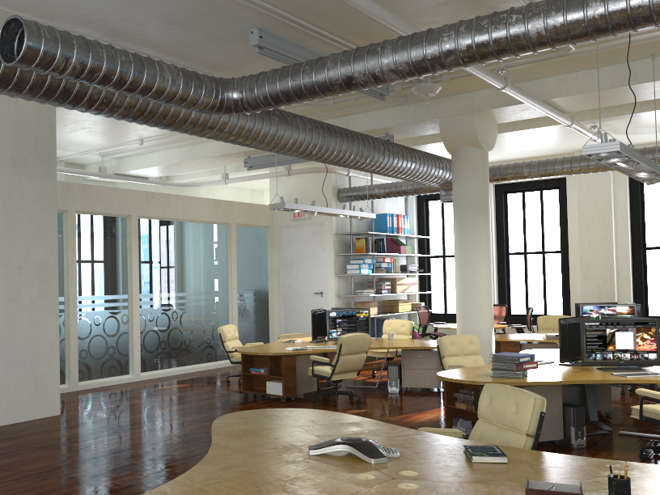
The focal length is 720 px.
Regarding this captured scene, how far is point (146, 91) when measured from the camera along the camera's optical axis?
5910mm

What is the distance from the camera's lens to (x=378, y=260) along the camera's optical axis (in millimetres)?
16511

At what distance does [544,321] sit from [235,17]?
9713 mm

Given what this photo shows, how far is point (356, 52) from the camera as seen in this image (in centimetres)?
610

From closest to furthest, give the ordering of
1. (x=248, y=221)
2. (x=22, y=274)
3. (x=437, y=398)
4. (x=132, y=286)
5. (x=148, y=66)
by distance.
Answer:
1. (x=148, y=66)
2. (x=22, y=274)
3. (x=437, y=398)
4. (x=132, y=286)
5. (x=248, y=221)

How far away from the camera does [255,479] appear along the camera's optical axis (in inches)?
148

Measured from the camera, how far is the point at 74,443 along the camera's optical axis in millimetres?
7588

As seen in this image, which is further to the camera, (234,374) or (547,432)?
(234,374)

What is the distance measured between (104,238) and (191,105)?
643 cm

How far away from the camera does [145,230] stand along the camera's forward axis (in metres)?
13.1

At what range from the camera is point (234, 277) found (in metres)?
15.2

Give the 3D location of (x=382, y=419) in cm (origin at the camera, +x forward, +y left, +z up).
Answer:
(936, -65, -218)

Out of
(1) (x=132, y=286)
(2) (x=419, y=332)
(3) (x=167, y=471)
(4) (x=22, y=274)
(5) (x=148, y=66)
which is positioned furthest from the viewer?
(2) (x=419, y=332)

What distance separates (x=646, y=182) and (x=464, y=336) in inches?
110

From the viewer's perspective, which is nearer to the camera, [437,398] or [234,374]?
[437,398]

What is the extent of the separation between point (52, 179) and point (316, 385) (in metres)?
5.04

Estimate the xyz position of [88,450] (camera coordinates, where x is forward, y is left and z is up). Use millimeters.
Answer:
(7270, 2537, -2171)

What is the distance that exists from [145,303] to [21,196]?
4502 millimetres

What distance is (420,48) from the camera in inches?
228

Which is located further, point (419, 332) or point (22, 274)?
point (419, 332)

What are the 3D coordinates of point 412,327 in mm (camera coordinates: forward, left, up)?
(13542, -1441, -1447)

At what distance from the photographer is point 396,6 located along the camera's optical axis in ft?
24.0

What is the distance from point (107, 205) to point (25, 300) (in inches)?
143
